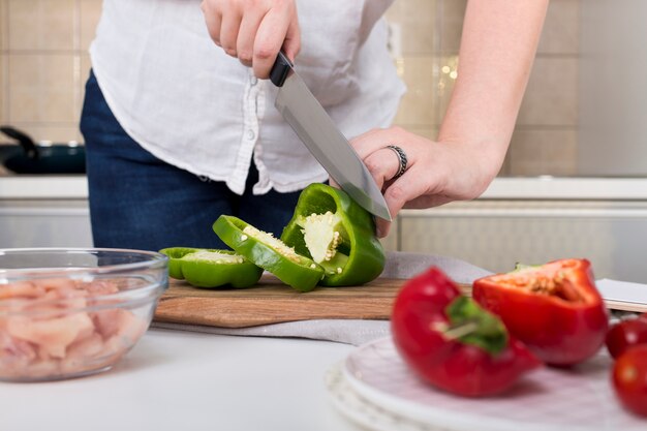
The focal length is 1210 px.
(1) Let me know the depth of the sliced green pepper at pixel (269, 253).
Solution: 95.0 cm.
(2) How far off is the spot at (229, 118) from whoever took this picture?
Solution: 122.2 cm.
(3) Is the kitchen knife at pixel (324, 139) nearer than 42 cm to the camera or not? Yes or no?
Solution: No.
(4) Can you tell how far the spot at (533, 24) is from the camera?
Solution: 109.5 cm.
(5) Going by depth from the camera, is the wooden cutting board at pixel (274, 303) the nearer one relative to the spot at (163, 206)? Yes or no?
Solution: Yes.
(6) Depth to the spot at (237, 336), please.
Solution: 85.2 cm.
